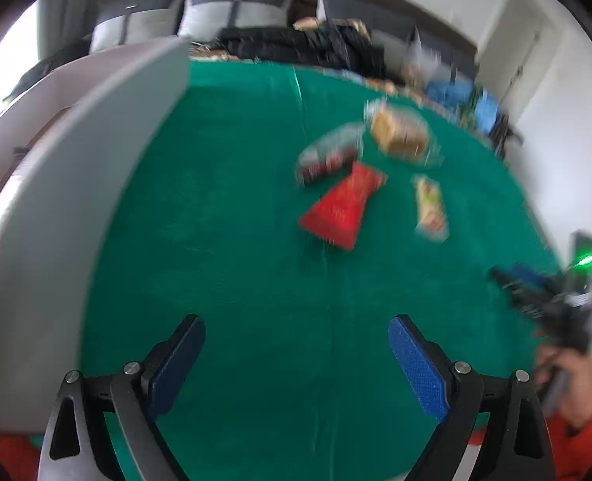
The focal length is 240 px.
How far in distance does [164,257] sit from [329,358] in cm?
14.1

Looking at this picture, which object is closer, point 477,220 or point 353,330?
point 353,330

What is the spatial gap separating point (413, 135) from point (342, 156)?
0.446 feet

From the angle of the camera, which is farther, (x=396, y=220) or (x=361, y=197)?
(x=396, y=220)

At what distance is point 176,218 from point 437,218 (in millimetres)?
268

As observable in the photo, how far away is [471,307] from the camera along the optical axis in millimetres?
202

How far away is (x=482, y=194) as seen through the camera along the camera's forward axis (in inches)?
14.07

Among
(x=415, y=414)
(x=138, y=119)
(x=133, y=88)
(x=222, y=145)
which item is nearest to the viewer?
(x=415, y=414)

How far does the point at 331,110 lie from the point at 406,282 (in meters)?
0.309

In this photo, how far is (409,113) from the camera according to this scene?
0.325m

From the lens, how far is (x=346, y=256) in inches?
7.96

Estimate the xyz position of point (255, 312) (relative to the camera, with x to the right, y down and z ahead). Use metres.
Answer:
(-0.028, 0.049, 0.159)

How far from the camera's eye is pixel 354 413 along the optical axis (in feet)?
0.426

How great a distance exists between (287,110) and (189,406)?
37.6 cm

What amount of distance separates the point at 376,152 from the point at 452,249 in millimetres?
170

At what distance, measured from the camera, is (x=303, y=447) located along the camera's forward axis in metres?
0.111

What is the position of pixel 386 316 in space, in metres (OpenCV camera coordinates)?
(0.072, 0.061, 0.178)

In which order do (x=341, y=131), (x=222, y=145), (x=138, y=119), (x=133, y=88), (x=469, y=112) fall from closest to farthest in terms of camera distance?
(x=133, y=88) → (x=138, y=119) → (x=222, y=145) → (x=341, y=131) → (x=469, y=112)

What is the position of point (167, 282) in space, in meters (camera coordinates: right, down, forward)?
(-0.092, 0.030, 0.155)

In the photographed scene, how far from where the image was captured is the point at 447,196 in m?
0.304

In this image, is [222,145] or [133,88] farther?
[222,145]

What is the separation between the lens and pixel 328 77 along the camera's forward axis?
1.606 ft

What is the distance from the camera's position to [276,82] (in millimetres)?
403
